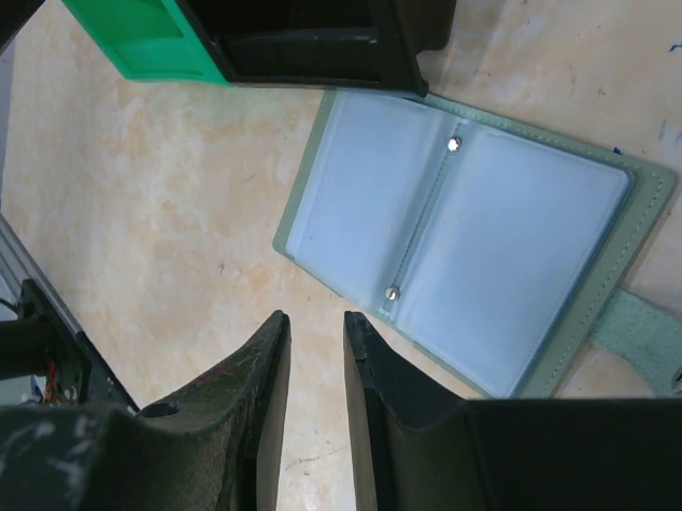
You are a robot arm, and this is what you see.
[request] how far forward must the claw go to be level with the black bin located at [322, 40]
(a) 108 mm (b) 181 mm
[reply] (a)
